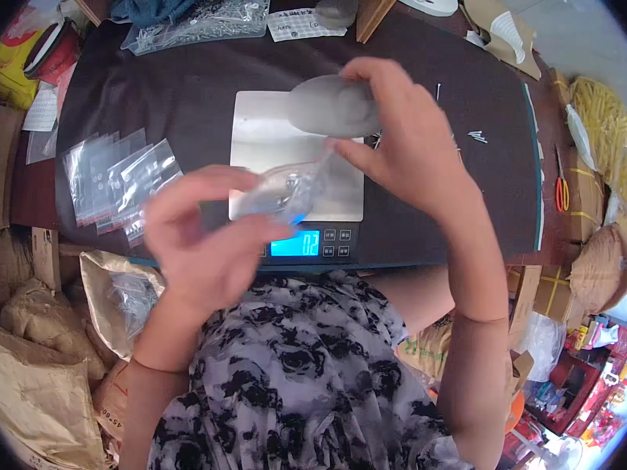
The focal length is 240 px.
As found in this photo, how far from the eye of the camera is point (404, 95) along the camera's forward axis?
0.13 m

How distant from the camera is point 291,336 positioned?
293 mm

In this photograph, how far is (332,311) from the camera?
338 mm

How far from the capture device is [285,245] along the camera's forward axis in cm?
30.2

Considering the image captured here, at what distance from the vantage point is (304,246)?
304mm

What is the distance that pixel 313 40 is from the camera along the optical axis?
0.28 meters

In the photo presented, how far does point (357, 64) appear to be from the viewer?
0.14m

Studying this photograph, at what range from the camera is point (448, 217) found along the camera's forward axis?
162 millimetres

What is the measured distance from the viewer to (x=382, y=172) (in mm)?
168
